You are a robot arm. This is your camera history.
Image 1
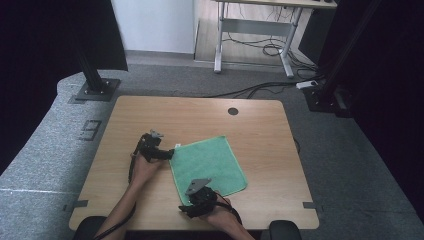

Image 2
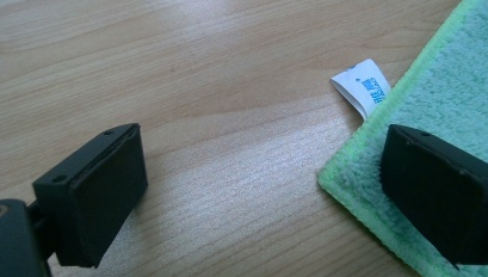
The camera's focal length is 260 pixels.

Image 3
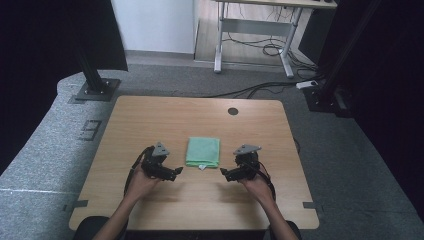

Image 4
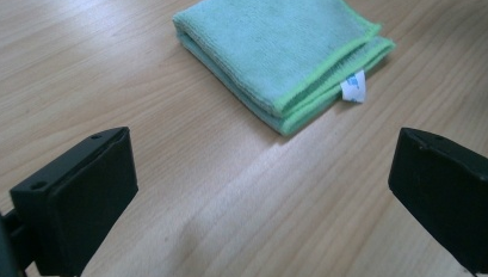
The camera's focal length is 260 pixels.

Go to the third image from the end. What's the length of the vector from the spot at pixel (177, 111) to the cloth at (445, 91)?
11.0 centimetres
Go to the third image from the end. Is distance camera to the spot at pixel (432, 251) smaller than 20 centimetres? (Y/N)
Y
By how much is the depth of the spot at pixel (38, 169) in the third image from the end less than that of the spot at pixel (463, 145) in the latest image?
6.7 centimetres
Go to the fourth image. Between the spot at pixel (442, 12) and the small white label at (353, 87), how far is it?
15.0 centimetres
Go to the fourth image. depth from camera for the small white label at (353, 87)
17.5 centimetres
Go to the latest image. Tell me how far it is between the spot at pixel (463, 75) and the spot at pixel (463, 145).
6.7 centimetres
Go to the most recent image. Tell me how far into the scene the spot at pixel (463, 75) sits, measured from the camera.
19.9 centimetres
